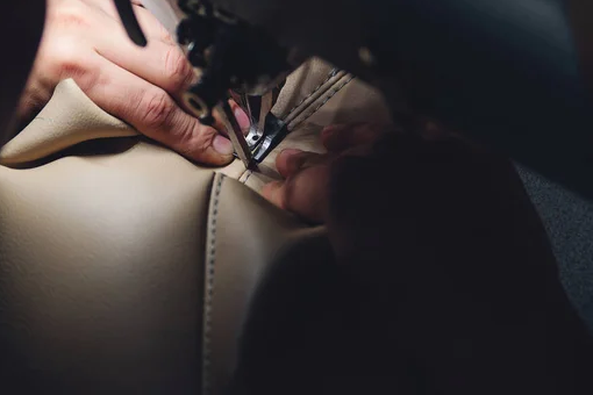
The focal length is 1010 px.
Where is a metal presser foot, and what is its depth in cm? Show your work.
Position in the image: (257, 129)
Opposite edges: (251, 95), (255, 169)
Apparent size = sqrt((255 - 251)^2 + (169 - 95)^2) = 74 px
True size: about 4.0 cm
Depth = focal length * true size / apparent size = 1010 * 4.0 / 74 = 54.6 cm
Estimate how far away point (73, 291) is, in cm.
49.6
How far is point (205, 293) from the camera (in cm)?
49.5
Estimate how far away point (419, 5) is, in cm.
37.2
